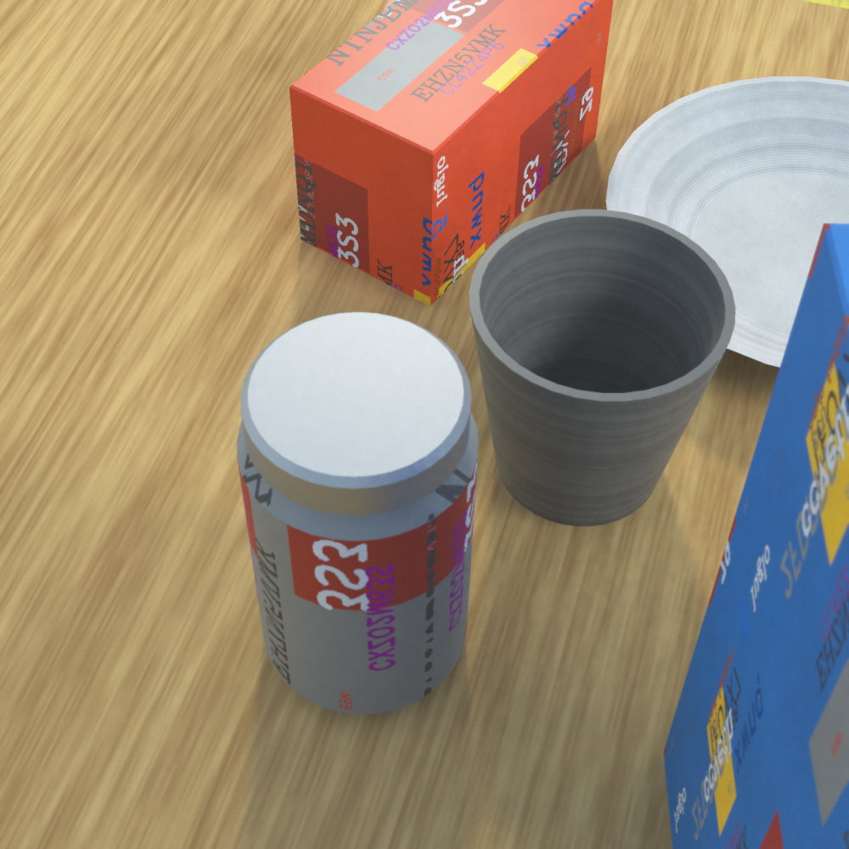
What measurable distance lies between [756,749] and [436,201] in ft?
0.817

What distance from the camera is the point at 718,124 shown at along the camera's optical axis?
577 millimetres

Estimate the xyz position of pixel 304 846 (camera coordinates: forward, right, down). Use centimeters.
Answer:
(40.3, -3.3, 11.7)

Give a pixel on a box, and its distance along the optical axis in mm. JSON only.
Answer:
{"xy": [442, 130], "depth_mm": 485}

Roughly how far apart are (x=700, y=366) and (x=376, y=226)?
0.154 m

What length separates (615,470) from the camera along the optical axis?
441 millimetres

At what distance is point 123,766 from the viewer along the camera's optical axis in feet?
1.372

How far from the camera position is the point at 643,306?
469 mm

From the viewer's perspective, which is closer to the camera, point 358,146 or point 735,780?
point 735,780

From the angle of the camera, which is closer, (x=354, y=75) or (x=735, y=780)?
(x=735, y=780)

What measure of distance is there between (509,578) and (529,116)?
175 mm

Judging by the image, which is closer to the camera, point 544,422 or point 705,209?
point 544,422

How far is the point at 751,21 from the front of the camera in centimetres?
64.8

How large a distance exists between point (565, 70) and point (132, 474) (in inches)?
8.52

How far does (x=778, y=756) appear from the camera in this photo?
28.6cm

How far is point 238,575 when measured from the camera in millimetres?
460

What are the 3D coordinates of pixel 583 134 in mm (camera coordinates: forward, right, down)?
(582, 64, -116)

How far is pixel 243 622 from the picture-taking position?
449 millimetres

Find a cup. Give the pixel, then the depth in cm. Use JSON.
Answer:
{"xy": [599, 337], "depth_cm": 48.5}
